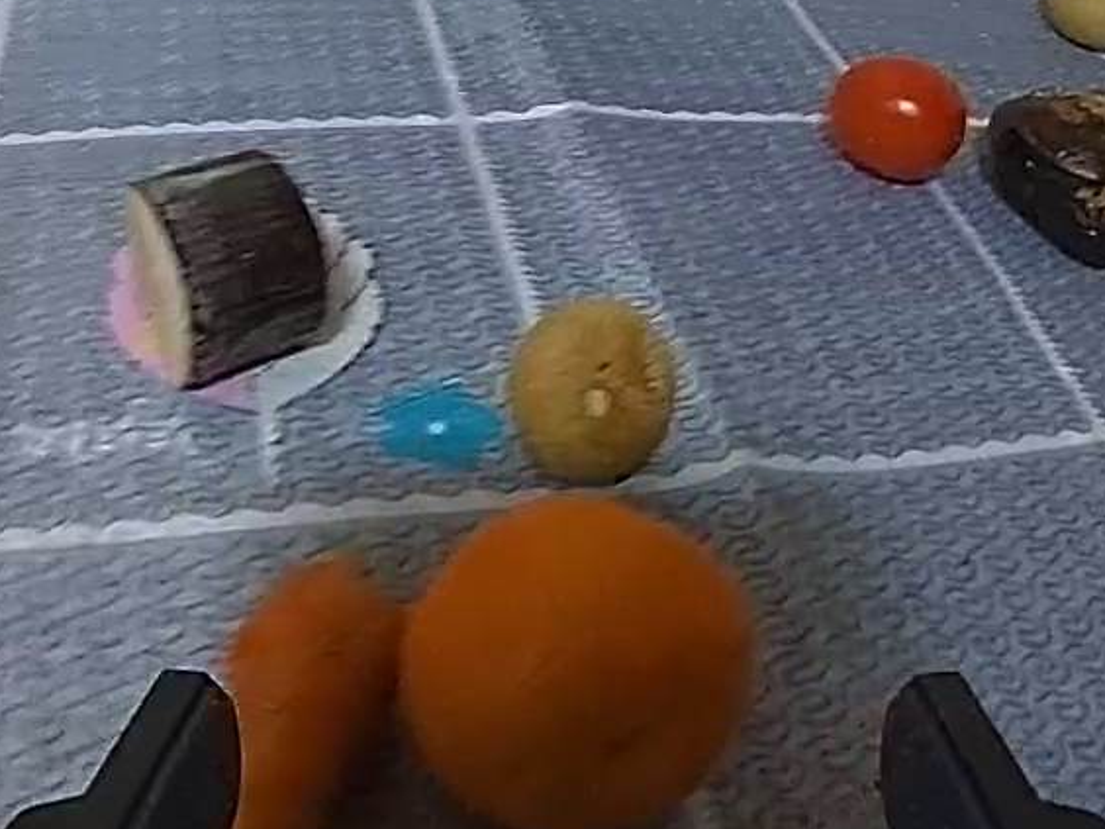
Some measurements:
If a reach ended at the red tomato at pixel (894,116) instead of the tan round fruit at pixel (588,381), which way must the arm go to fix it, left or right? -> Left.
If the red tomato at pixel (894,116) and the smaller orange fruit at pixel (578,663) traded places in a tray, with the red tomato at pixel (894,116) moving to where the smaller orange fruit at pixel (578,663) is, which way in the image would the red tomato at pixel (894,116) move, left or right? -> Left.
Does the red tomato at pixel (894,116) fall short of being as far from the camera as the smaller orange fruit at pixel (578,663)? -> No.
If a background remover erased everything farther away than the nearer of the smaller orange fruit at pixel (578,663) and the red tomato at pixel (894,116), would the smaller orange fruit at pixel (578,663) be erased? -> No.
